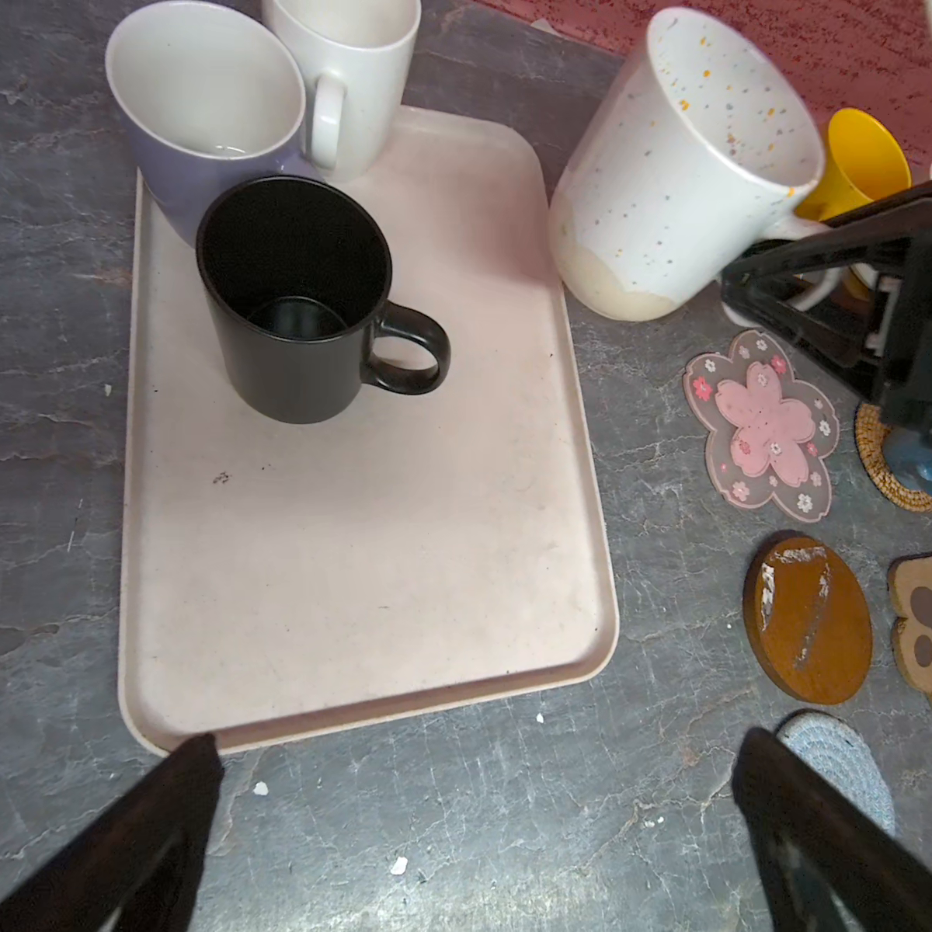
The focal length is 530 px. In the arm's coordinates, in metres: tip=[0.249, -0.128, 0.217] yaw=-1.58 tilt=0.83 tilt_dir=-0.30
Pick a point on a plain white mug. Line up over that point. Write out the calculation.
Plain white mug: pixel (352, 64)
Spot straight below the gripper: (354, 686)
Error right in the image ≈ -0.031 m
Error up in the image ≈ 0.285 m
Image right, in the arm's axes = (cos(yaw), sin(yaw)) = (cos(-1.58), sin(-1.58)) = (-0.009, -1.000)
Image up, in the arm's axes = (-sin(yaw), cos(yaw)) = (1.000, -0.009)
Move = error right · image right + error up · image up = -0.031 · (-0.009, -1.000) + 0.285 · (1.000, -0.009) = (0.285, 0.028) m
New position = tip + move = (0.249, -0.128) + (0.285, 0.028) = (0.534, -0.100) m
Length of the move = √(0.285² + 0.028²) = 0.286 m
Lined up before moving (within 0.02 m)? 0.286 ≥ 0.02, so no
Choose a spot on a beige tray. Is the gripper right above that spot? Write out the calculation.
Beige tray: pixel (367, 565)
Spot straight below the gripper: (354, 686)
Error right in the image ≈ 0.003 m
Error up in the image ≈ 0.060 m
Image right, in the arm's axes = (cos(yaw), sin(yaw)) = (cos(-1.58), sin(-1.58)) = (-0.009, -1.000)
Image up, in the arm's axes = (-sin(yaw), cos(yaw)) = (1.000, -0.009)
Move = error right · image right + error up · image up = 0.003 · (-0.009, -1.000) + 0.060 · (1.000, -0.009) = (0.060, -0.004) m
New position = tip + move = (0.249, -0.128) + (0.060, -0.004) = (0.309, -0.132) m
Length of the move = √(0.060² + (-0.004)²) = 0.060 m
Lined up (within 0.02 m)? 0.060 ≥ 0.02, so no
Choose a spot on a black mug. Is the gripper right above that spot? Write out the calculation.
Black mug: pixel (303, 307)
Spot straight below the gripper: (354, 686)
Error right in the image ≈ -0.046 m
Error up in the image ≈ 0.203 m
Image right, in the arm's axes = (cos(yaw), sin(yaw)) = (cos(-1.58), sin(-1.58)) = (-0.009, -1.000)
Image up, in the arm's axes = (-sin(yaw), cos(yaw)) = (1.000, -0.009)
Move = error right · image right + error up · image up = -0.046 · (-0.009, -1.000) + 0.203 · (1.000, -0.009) = (0.203, 0.044) m
New position = tip + move = (0.249, -0.128) + (0.203, 0.044) = (0.452, -0.084) m
Length of the move = √(0.203² + 0.044²) = 0.208 m
Lined up (within 0.02 m)? 0.208 ≥ 0.02, so no
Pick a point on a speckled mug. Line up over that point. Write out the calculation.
Speckled mug: pixel (674, 169)
Spot straight below the gripper: (354, 686)
Error right in the image ≈ 0.088 m
Error up in the image ≈ 0.179 m
Image right, in the arm's axes = (cos(yaw), sin(yaw)) = (cos(-1.58), sin(-1.58)) = (-0.009, -1.000)
Image up, in the arm's axes = (-sin(yaw), cos(yaw)) = (1.000, -0.009)
Move = error right · image right + error up · image up = 0.088 · (-0.009, -1.000) + 0.179 · (1.000, -0.009) = (0.178, -0.090) m
New position = tip + move = (0.249, -0.128) + (0.178, -0.090) = (0.427, -0.218) m
Length of the move = √(0.178² + (-0.090)²) = 0.199 m
Lined up before moving (within 0.02 m)? 0.199 ≥ 0.02, so no
